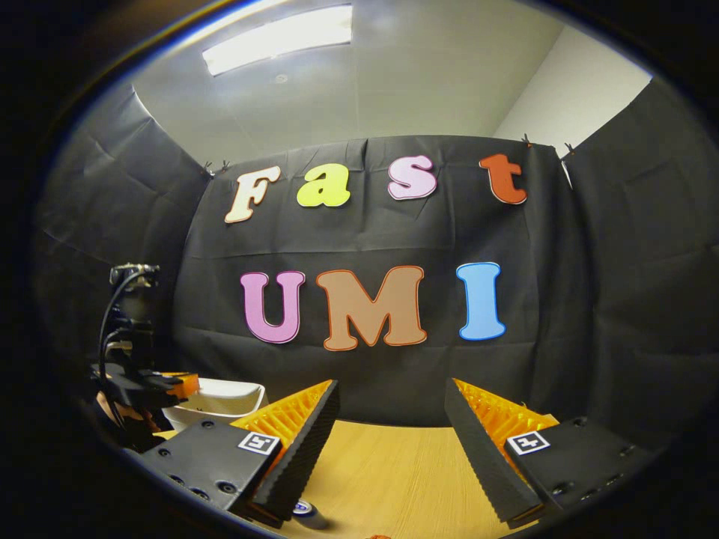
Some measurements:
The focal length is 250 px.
camera to the point at (433, 366) distance pls
Give it in centimeters.

68.5 cm.

What's the straight distance from the point at (433, 366) over to the point at (237, 343) in centimeters?

72.5 cm.

Compared to the point at (510, 317), how much farther from the lens is the point at (182, 227) in centimeters?

27.9 cm.

Tell me how far into the scene the point at (237, 343) sits, measured from the camera. Give it in centimeters.

83.3 cm.

need distance the point at (182, 227) to the point at (237, 376)
Give it in centimeters.

79.7 cm.

What's the distance from my viewpoint to the point at (530, 338) in centimeters?

61.4 cm.

Can you tell how far the point at (237, 376) is from the camera in centimeters?

81.3 cm.

Between the point at (365, 129) and the point at (510, 317), how far is it in centimeters?

206.5 cm.

